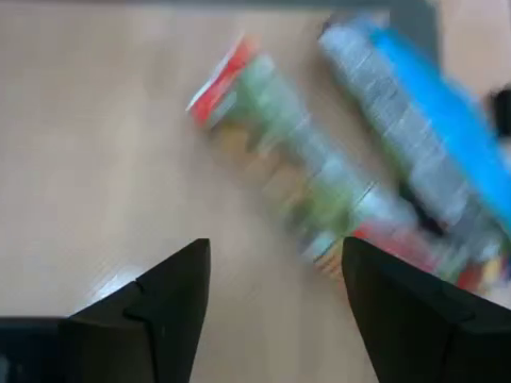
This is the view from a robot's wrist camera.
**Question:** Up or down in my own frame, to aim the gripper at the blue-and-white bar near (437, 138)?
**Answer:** Go up.

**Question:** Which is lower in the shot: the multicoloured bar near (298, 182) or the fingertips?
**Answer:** In the shot, the fingertips appear lower than the multicoloured bar near (298, 182).

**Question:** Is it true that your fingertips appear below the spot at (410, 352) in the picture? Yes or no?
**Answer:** No.

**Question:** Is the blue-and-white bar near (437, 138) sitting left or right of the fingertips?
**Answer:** The answer is right.

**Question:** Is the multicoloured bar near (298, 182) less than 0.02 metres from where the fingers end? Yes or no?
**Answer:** No

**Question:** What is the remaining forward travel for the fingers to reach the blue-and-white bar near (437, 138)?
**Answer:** 0.038 metres or so.

